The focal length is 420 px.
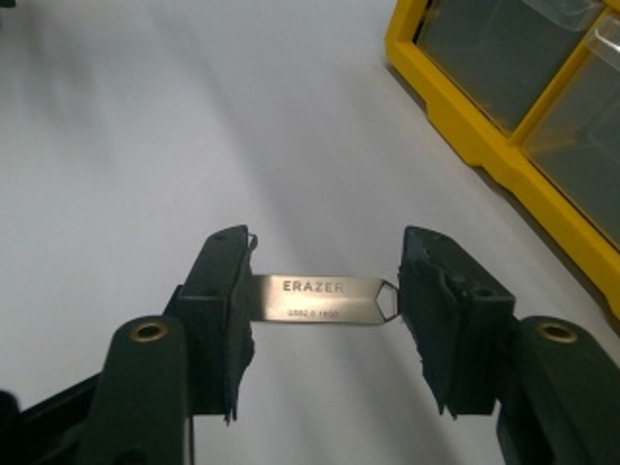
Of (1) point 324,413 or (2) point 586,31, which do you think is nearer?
(1) point 324,413

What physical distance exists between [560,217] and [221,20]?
280 mm

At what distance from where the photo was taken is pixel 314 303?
0.288 ft

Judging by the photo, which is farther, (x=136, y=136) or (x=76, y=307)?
(x=136, y=136)

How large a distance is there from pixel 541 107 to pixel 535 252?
0.080 m

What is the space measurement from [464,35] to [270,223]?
0.181m

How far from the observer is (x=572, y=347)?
6.6 cm

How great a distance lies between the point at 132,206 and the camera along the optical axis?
20.5 centimetres

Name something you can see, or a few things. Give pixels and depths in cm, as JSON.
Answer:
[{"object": "thin metal strip marked ERAZER", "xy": [320, 297], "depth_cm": 8.8}, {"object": "white tabletop", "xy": [74, 175], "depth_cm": 20.9}]

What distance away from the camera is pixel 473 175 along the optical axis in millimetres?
274

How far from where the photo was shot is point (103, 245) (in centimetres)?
18.9

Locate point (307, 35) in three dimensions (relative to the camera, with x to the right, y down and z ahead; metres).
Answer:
(-0.003, -0.161, 0.343)

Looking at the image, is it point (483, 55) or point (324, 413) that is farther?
point (483, 55)

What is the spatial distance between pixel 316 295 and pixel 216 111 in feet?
0.673

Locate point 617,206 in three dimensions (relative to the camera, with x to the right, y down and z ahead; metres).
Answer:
(0.152, -0.013, 0.215)

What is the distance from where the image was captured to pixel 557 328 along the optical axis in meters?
0.070

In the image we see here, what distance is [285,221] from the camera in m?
0.219

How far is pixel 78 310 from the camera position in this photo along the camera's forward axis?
16.8 cm
